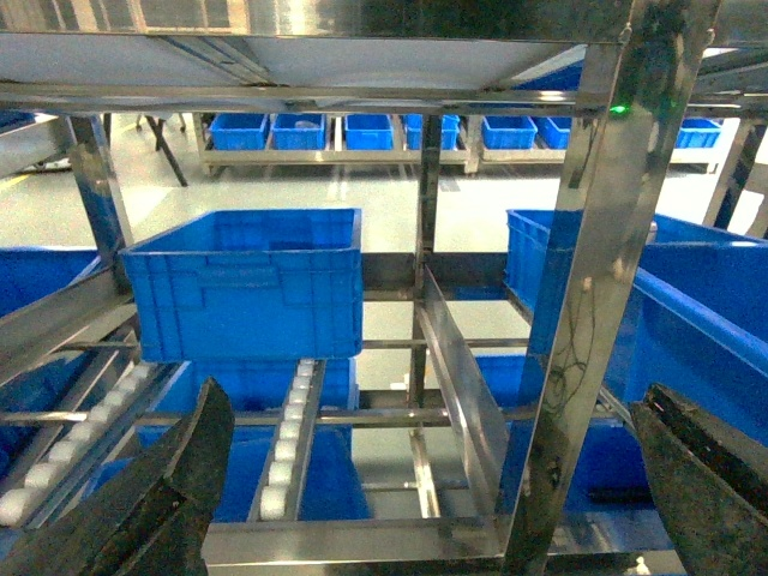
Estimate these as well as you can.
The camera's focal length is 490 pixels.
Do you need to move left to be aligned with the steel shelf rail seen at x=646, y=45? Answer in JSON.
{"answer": false}
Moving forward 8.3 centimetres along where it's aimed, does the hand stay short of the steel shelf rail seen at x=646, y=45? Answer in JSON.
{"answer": true}
